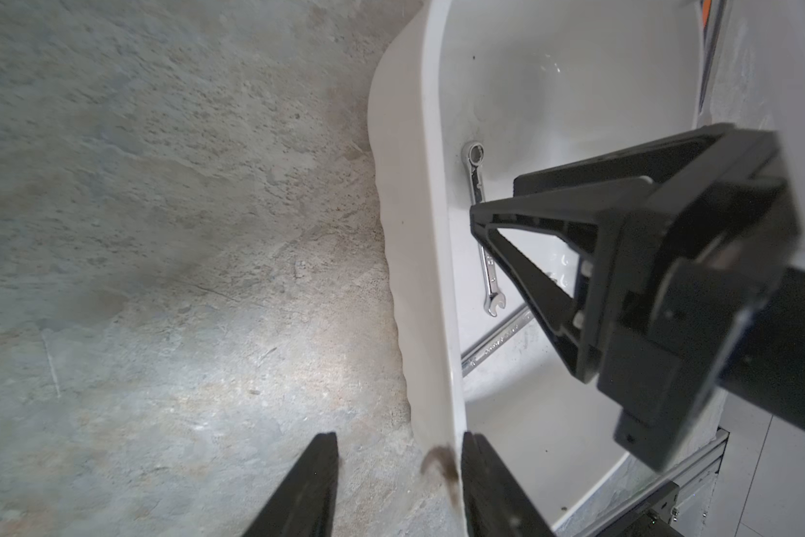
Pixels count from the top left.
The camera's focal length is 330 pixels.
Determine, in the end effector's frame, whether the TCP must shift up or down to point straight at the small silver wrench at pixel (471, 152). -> Go up.
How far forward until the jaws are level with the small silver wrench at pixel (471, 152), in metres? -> Roughly 0.108 metres ahead of the tips.
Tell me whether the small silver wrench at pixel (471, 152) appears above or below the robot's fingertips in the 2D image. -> In the 2D image, the small silver wrench at pixel (471, 152) is above the robot's fingertips.
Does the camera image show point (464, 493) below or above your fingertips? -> In the camera image, point (464, 493) is below the fingertips.
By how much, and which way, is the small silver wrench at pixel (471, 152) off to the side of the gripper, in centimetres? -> 3.3 centimetres to the right, more or less.
